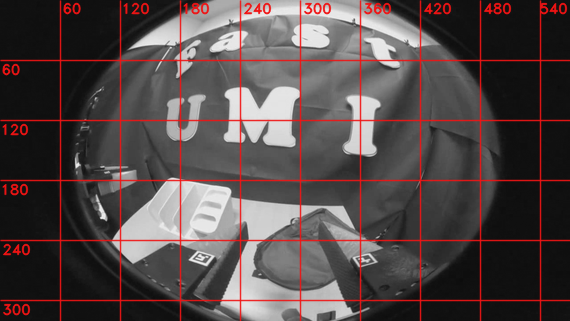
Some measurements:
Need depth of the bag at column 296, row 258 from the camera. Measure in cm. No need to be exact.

It's about 37 cm away.

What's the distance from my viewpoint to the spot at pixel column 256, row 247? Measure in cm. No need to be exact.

Around 45 cm.

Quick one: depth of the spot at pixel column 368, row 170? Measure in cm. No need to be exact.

The camera is 59 cm from the spot at pixel column 368, row 170.

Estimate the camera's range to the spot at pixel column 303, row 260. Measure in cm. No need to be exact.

Looks like 36 cm.

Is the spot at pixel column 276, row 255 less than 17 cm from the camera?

No

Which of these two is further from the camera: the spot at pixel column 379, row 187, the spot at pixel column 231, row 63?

My answer is the spot at pixel column 379, row 187.

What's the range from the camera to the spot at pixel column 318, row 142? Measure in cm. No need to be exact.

Close to 59 cm.

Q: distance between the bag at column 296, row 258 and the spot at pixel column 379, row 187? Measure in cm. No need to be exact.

Roughly 57 cm in a straight line.

